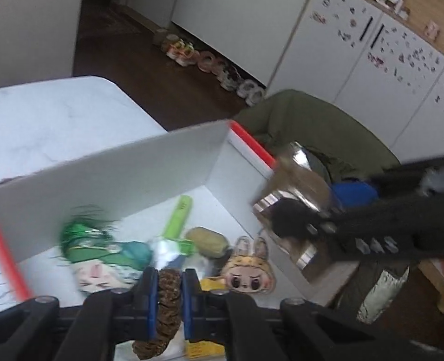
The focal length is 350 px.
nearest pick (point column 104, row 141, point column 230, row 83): point column 104, row 141
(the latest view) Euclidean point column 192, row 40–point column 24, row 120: 88.0 inches
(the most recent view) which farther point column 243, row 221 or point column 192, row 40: point column 192, row 40
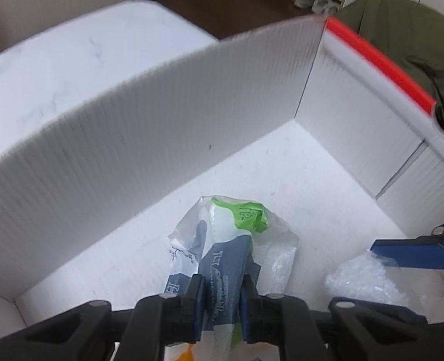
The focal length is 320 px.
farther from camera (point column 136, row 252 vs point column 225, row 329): point column 136, row 252
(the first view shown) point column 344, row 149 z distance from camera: 28.4 inches
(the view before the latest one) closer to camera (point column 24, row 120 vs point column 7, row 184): point column 7, row 184
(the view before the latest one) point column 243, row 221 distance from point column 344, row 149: 15.6 inches
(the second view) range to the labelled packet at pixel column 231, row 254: 5.9 inches
